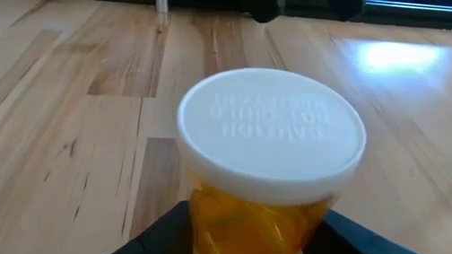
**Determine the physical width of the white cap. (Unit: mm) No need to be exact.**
43 mm

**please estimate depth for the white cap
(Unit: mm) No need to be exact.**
66 mm

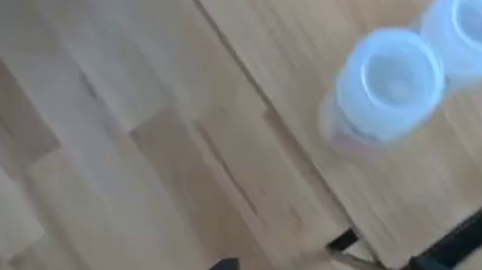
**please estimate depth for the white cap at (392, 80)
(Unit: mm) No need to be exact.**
148 mm

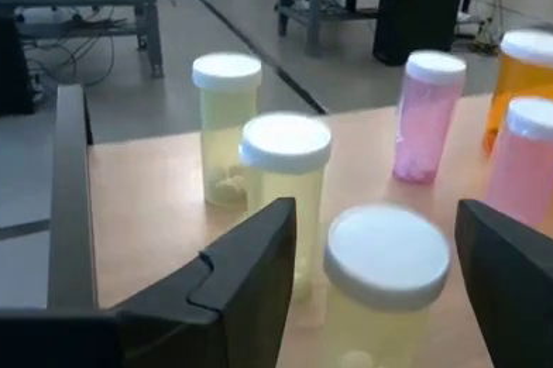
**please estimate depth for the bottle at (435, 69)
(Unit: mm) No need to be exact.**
210 mm

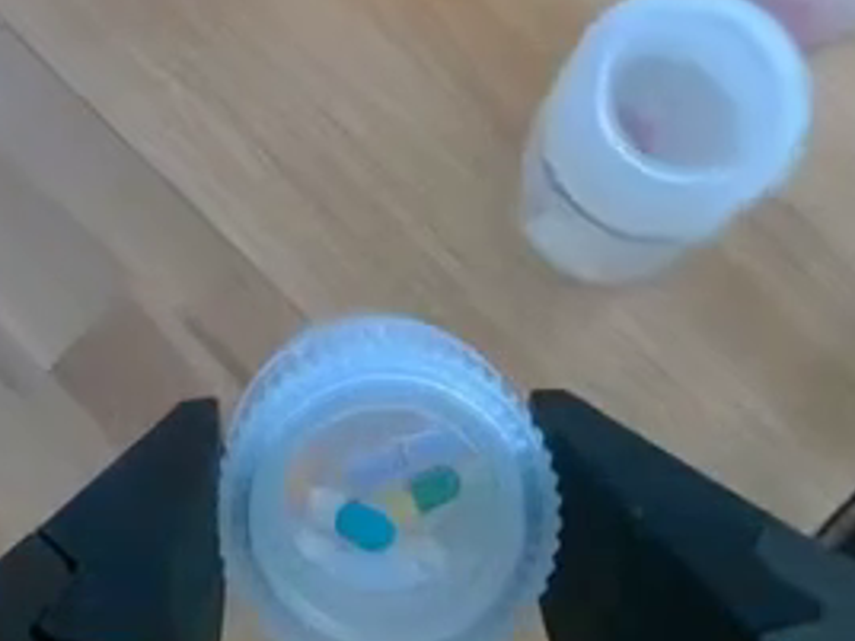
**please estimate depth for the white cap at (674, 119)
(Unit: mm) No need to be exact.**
141 mm

